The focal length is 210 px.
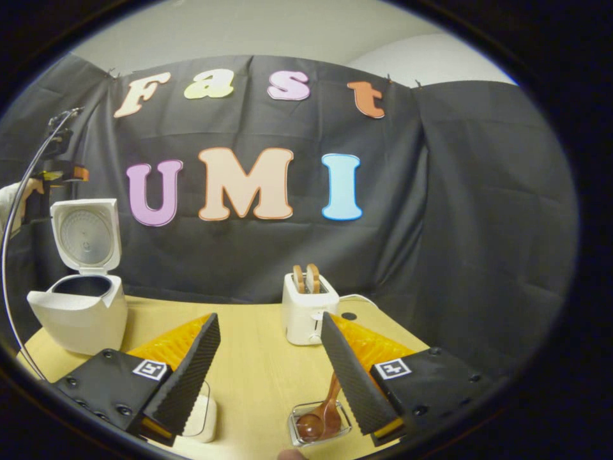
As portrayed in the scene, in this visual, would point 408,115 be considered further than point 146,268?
Yes

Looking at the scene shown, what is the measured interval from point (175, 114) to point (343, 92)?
80.6 cm

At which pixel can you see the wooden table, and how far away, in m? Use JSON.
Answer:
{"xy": [255, 376], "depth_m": 0.332}

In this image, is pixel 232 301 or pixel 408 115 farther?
pixel 408 115

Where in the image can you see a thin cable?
[4, 255]

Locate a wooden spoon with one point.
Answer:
(319, 414)

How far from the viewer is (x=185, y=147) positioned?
64.1 centimetres

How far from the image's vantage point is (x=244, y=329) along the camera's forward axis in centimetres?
51.8

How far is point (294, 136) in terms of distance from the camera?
76.2 cm

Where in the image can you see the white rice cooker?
(79, 316)

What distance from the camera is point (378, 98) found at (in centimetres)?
87.3

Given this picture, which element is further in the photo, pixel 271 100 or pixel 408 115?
pixel 408 115

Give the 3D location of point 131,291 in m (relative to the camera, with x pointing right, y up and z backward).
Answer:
(-0.772, -0.317, -0.626)

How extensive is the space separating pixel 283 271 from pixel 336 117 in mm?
813

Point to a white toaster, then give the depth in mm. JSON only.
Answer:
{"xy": [308, 310], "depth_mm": 447}

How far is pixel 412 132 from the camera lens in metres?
0.90

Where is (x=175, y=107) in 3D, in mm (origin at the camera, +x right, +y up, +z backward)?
(-532, 622, -596)

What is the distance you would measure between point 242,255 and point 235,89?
0.83 metres

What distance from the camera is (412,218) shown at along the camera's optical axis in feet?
2.94

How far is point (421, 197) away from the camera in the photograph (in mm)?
913

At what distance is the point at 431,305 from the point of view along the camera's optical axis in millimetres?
823

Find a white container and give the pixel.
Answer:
[203,414]

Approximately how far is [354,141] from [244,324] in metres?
0.93
